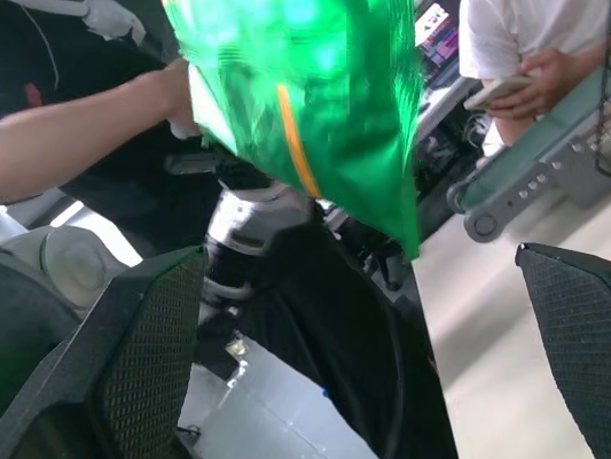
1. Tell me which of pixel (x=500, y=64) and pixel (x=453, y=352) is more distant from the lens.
Pixel (x=500, y=64).
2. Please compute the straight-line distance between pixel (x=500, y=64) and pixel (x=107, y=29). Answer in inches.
29in.
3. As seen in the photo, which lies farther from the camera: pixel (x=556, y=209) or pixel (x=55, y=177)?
Pixel (x=55, y=177).
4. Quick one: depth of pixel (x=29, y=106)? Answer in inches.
26in.
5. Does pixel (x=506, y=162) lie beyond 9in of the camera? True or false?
True.
